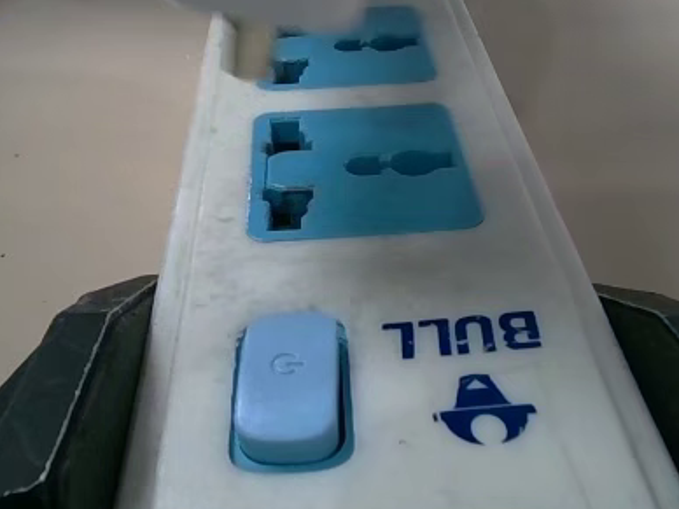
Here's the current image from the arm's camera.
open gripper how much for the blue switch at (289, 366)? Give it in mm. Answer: Something like 11 millimetres.
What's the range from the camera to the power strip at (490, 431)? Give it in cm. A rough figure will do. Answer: Depth: 7 centimetres.
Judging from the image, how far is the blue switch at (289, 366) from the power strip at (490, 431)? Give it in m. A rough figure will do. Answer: 0.02 metres or so.
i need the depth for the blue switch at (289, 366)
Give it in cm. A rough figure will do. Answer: The camera is 7 centimetres from the blue switch at (289, 366).
